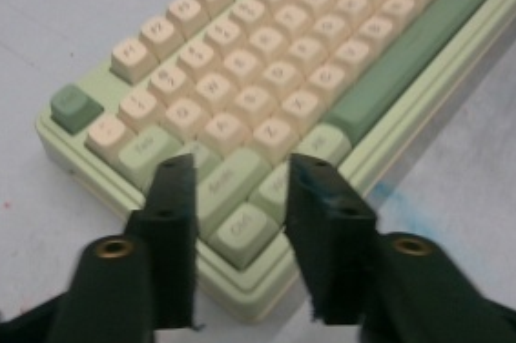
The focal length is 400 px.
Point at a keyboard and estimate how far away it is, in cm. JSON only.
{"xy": [248, 79], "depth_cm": 18.1}
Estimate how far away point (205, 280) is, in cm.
15.1
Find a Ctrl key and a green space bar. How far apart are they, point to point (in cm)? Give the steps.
Ctrl key: at (77, 108), depth ≈ 17.8 cm
Green space bar: at (361, 106), depth ≈ 16.2 cm
Difference in the image plane ≈ 12.3 cm
Depth difference = 17.8 − 16.2 = 1.6 cm
Straight-line distance = √(difference in the image plane² + depth difference²) = √(12.3² + 1.6²) = 12.4 cm
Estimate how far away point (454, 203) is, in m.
0.17
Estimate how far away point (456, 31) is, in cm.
18.5
